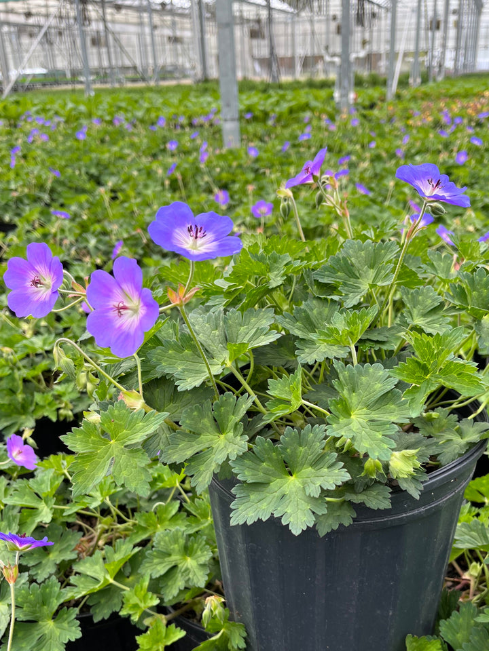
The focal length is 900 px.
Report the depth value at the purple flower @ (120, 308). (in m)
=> 0.467 m
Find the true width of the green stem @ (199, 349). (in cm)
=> 0.3 cm
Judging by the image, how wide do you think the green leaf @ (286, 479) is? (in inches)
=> 2.6 in
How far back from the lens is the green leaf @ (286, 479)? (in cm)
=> 50.3 cm
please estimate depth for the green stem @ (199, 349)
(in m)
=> 0.503 m
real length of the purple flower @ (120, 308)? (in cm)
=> 5.1 cm
